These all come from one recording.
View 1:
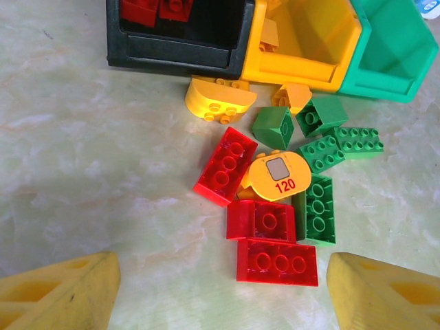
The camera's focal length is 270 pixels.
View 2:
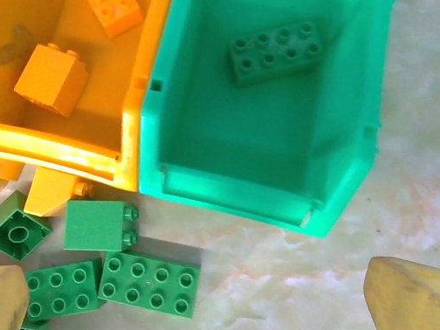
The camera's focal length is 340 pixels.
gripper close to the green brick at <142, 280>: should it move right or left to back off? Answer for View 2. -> Right
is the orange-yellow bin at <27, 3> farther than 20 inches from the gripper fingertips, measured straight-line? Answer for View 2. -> No
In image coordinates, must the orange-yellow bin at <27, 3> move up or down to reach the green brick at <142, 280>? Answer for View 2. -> Down
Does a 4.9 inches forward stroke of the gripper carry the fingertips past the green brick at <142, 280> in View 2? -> Yes
